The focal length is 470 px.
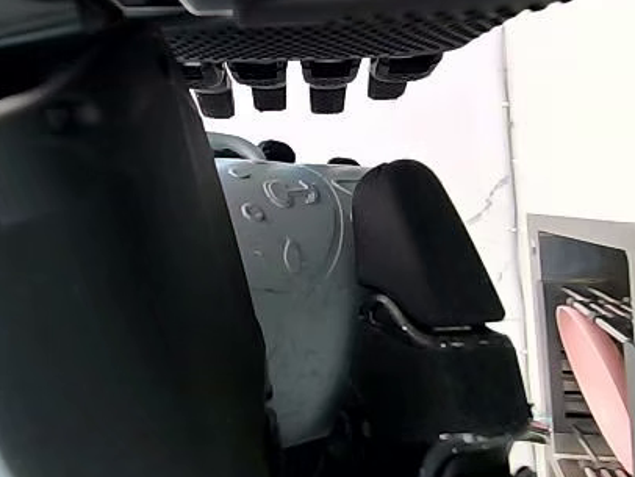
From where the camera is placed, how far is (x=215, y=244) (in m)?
0.064

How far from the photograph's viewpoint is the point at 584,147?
0.510m

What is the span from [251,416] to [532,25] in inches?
29.56

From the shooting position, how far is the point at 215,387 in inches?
2.50

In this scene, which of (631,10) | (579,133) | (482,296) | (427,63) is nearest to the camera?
(482,296)

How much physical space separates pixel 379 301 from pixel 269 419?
0.030m

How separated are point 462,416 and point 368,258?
0.103 ft

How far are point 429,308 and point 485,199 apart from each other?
847 mm

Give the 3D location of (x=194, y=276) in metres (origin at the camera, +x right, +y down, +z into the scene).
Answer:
(-0.015, 0.005, 0.060)

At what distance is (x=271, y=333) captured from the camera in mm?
89

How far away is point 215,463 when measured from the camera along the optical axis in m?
0.065

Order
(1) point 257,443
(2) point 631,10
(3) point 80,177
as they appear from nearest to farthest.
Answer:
(3) point 80,177
(1) point 257,443
(2) point 631,10

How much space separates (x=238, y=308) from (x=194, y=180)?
0.064 feet

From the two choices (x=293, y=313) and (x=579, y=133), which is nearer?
(x=293, y=313)

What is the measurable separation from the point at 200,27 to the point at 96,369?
0.051 meters

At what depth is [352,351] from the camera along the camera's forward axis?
0.320 ft

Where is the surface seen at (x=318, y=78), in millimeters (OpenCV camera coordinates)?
(0, -42, 124)

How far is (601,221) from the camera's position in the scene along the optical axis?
475 mm

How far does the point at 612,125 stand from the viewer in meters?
0.430

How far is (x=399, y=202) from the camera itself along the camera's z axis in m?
0.096

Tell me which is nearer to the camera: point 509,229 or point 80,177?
point 80,177

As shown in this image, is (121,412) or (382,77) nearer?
(121,412)

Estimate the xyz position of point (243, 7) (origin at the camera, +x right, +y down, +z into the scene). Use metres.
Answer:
(-0.009, -0.028, 0.055)
